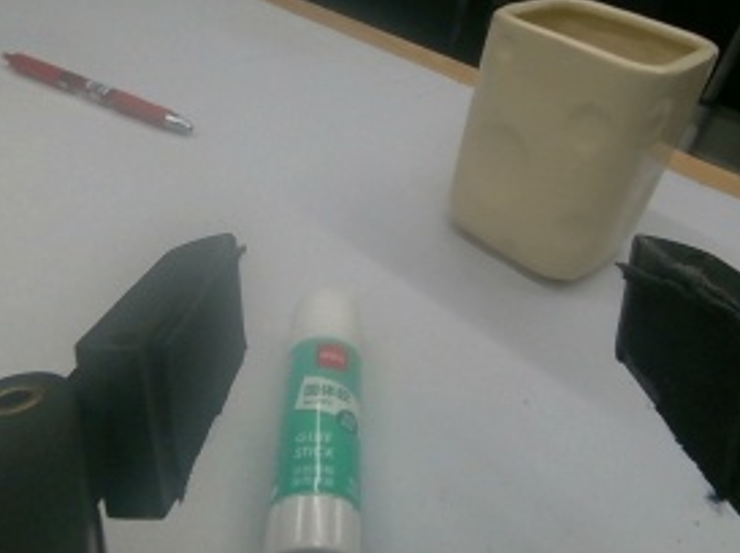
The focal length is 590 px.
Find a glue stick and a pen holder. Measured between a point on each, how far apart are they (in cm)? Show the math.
Glue stick: at (315, 513), depth ≈ 14.9 cm
Pen holder: at (594, 74), depth ≈ 22.4 cm
Difference across the image ≈ 16.6 cm
Depth difference = 22.4 - 14.9 = 7.5 cm
Total distance = √(difference across the image² + depth difference²) = √(16.6² + 7.5²) = 18.2 cm
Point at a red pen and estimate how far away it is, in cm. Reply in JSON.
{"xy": [31, 66], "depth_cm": 37.0}
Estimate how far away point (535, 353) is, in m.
0.242
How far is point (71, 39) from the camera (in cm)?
43.3
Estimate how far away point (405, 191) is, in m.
0.331
